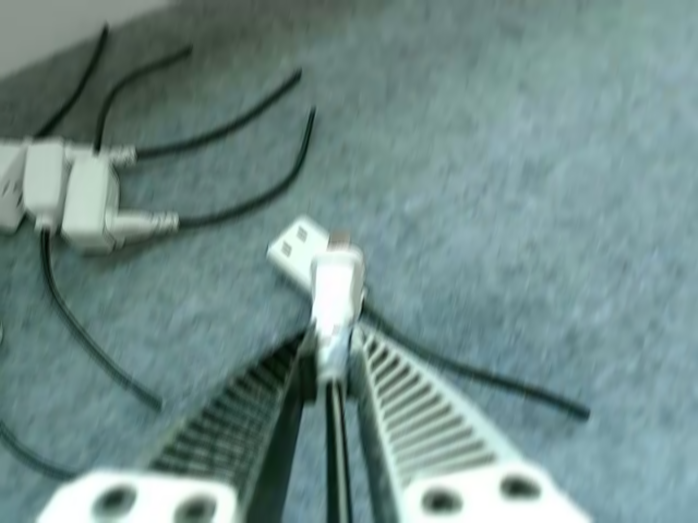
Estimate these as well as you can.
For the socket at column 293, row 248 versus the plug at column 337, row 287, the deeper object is the socket.
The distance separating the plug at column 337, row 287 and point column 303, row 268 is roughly 12.0 cm.
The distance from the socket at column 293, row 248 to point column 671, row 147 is 24.1 cm.
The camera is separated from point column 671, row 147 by 30.5 cm.
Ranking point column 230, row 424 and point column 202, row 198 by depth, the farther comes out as point column 202, row 198.
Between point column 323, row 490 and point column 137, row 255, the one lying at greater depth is point column 137, row 255.
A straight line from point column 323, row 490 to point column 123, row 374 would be 12.1 cm long.
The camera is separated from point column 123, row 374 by 26.2 cm.
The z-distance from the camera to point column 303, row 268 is 26.0 cm.
